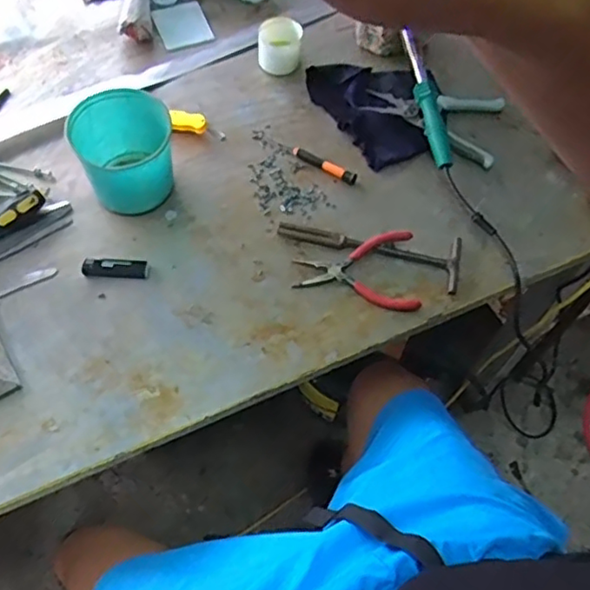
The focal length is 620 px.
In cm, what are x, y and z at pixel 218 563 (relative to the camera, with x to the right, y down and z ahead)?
(-7.5, 26.4, 61.1)

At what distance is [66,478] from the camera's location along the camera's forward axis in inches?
24.67

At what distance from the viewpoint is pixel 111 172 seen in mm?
736

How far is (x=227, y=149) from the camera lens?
87.2 cm

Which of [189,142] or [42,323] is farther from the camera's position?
[189,142]

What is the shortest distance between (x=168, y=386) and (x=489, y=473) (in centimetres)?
34.5

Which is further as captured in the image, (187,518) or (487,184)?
(187,518)

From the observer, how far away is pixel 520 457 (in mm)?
1454

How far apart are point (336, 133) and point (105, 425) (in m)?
0.505

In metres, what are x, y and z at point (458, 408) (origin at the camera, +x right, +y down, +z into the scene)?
(0.382, 0.267, 1.492)

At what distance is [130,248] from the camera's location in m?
0.770

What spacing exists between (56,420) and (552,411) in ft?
4.012

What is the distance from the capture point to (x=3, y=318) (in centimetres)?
71.0

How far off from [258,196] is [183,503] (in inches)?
32.10

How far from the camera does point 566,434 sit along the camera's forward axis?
1567 millimetres

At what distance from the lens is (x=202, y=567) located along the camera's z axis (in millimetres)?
613

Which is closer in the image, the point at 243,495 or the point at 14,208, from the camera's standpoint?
the point at 14,208

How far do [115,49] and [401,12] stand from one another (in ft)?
3.008

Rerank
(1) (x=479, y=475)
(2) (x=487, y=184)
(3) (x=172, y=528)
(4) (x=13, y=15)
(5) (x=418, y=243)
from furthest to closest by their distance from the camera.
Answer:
1. (3) (x=172, y=528)
2. (4) (x=13, y=15)
3. (2) (x=487, y=184)
4. (5) (x=418, y=243)
5. (1) (x=479, y=475)

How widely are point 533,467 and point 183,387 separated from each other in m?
1.044

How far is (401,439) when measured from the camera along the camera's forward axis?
680 millimetres

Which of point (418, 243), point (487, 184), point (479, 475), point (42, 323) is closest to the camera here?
point (479, 475)

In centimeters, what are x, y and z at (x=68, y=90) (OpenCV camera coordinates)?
(-33.7, -30.3, 90.9)
